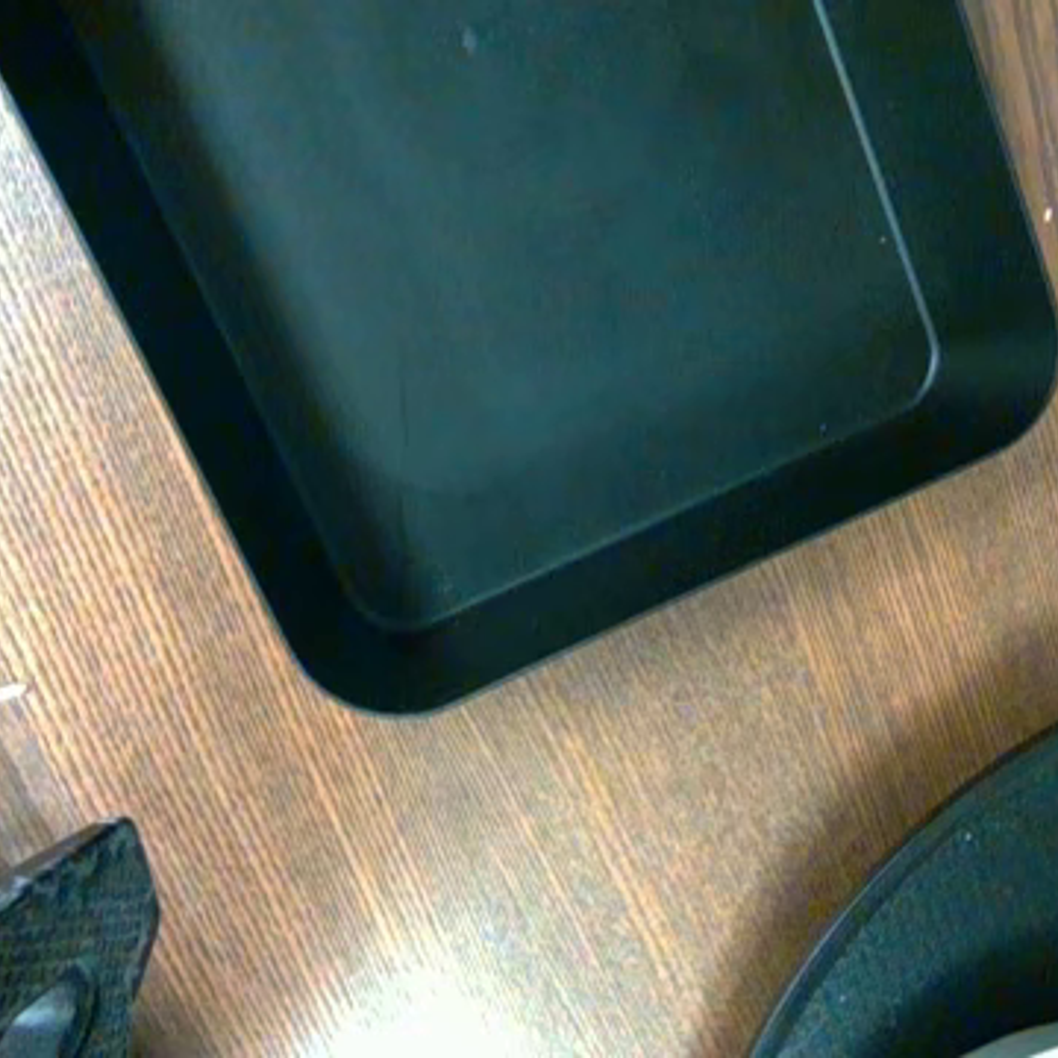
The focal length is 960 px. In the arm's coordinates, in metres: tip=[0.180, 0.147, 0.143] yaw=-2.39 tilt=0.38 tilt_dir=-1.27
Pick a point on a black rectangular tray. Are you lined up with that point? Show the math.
Black rectangular tray: at (571, 265)
Where the gripper would land: (520, 599)
Error right in the image ~ 0.013 m
Error up in the image ~ 0.083 m
Image right, in the arm's axes = (cos(yaw), sin(yaw)) = (cos(-2.39), sin(-2.39)) = (-0.731, -0.683)
Image up, in the arm's axes = (-sin(yaw), cos(yaw)) = (0.683, -0.731)
Move = error right * image right + error up * image up = 0.013 * (-0.731, -0.683) + 0.083 * (0.683, -0.731) = (0.047, -0.070) m
Target = tip + move = (0.180, 0.147) + (0.047, -0.070) = (0.227, 0.077) m
Distance to move = sqrt(0.047**2 + (-0.070)**2) = 0.084 m
Lined up (within 0.02 m)? 0.084 >= 0.02, so no
